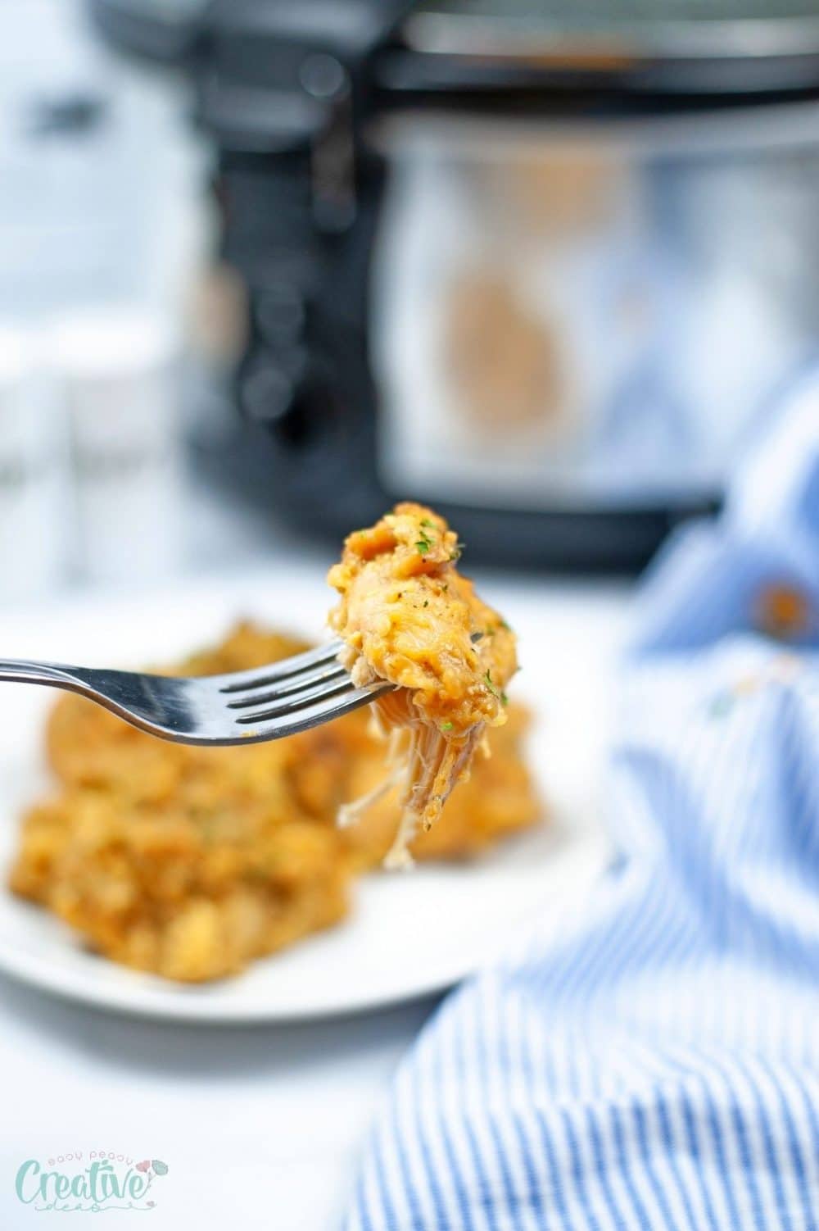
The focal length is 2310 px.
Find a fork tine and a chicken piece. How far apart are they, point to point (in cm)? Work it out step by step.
Fork tine: at (310, 713), depth ≈ 56.8 cm
Chicken piece: at (421, 659), depth ≈ 54.7 cm
Offset across the image ≈ 3.0 cm
Depth offset = 56.8 - 54.7 = 2.1 cm
Straight-line distance = √(offset across the image² + depth offset²) = √(3.0² + 2.1²) = 3.7 cm
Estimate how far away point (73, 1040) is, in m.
0.686
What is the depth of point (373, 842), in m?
0.765
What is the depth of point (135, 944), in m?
0.685
